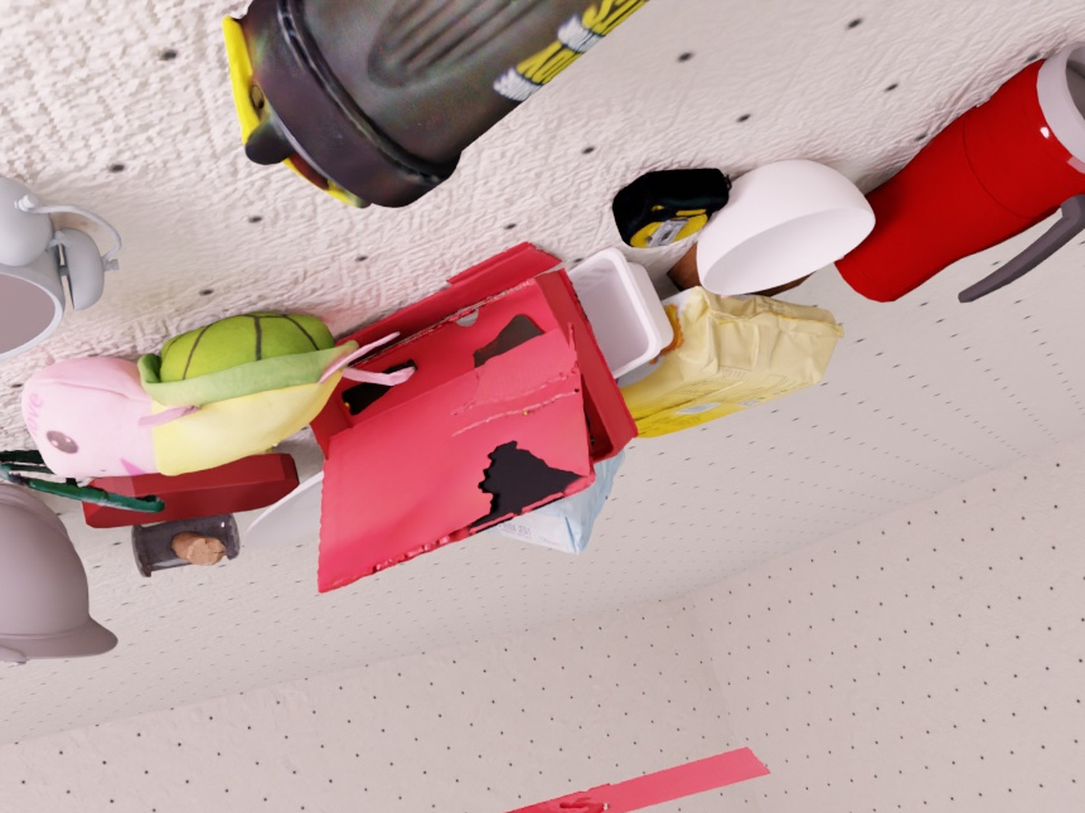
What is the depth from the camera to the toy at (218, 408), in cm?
71.6
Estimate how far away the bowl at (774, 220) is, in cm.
74.5
